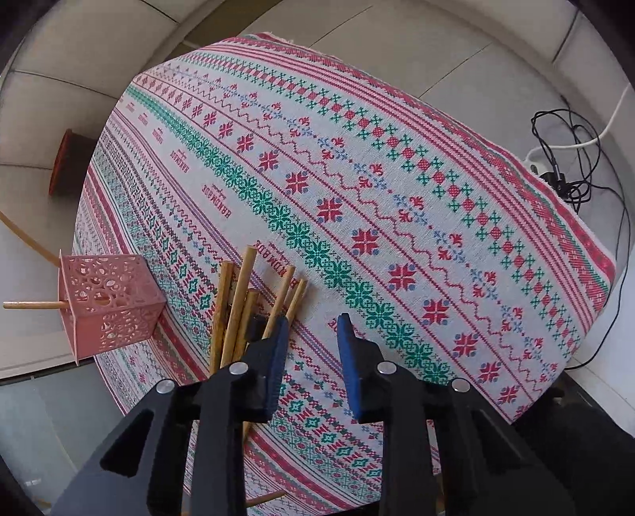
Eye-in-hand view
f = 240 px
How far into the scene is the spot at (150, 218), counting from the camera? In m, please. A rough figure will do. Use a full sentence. The spot at (150, 218) lies at roughly 0.21 meters from the camera.
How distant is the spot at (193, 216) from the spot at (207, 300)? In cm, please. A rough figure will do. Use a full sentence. From the spot at (207, 300) to the spot at (193, 216) it is 7 centimeters.
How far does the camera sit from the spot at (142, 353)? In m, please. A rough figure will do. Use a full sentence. The range from the camera to the spot at (142, 353) is 0.24 meters.
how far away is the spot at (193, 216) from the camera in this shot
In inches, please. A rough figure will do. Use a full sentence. The depth of the spot at (193, 216) is 7 inches.
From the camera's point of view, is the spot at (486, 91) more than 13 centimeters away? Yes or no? yes
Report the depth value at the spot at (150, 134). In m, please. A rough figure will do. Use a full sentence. Seen from the camera, the spot at (150, 134) lies at a depth of 0.22 meters.
